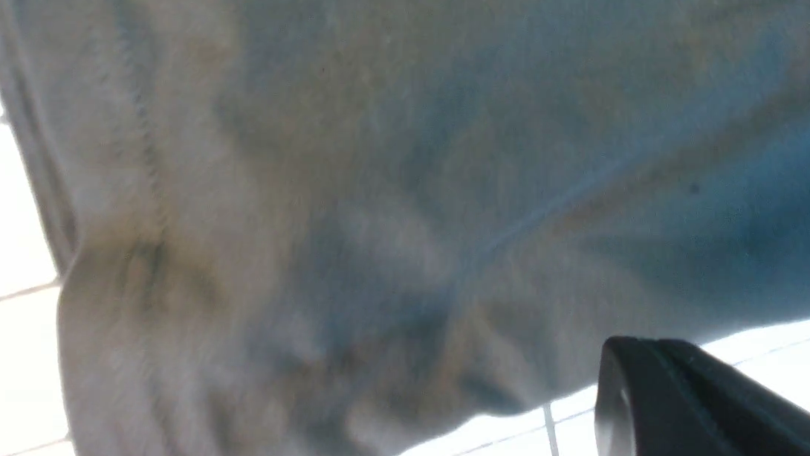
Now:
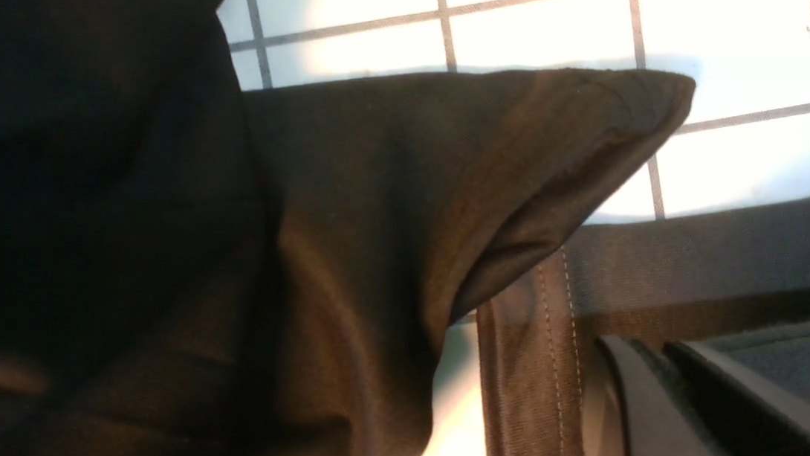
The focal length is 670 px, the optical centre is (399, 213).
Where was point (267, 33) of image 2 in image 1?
out of view
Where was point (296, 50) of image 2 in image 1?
out of view
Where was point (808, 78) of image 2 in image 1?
out of view
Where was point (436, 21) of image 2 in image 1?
out of view
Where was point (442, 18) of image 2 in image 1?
out of view
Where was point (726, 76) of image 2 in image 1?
out of view
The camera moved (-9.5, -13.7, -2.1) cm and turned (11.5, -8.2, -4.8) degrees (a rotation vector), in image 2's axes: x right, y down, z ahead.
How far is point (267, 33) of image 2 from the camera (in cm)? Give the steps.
Match in image 1: out of view, so can't triangulate
Depth: about 16.2 cm
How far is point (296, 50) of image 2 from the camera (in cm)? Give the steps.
Match in image 1: out of view, so can't triangulate
Depth: about 16.2 cm
